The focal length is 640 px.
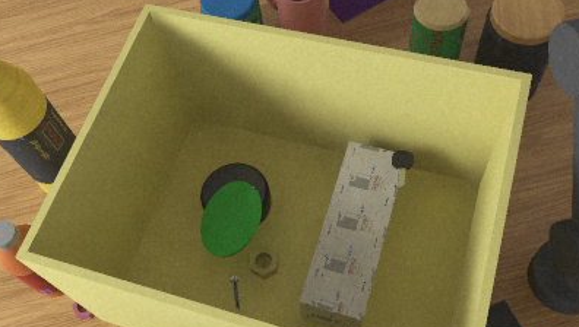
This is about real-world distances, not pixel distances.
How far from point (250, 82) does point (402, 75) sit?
0.615ft

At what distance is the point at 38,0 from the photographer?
39.73 inches

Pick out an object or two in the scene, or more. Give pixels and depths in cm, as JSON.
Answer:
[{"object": "bottle", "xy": [5, 102], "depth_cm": 66.5}, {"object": "can", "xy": [439, 24], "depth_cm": 76.3}]

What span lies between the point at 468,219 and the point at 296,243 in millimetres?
209

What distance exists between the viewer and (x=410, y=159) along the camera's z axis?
727mm

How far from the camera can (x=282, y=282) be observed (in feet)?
2.47

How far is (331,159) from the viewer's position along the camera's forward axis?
82.4 cm

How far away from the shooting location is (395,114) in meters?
0.71

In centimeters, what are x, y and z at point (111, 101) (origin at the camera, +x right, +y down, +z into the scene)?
(-18.2, -6.3, 64.7)

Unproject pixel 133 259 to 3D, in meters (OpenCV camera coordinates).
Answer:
(-0.194, 0.119, 0.782)

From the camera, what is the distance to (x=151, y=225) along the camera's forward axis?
802 mm

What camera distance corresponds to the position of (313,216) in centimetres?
78.9

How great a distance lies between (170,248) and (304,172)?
7.67 inches

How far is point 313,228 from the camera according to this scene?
2.563 ft
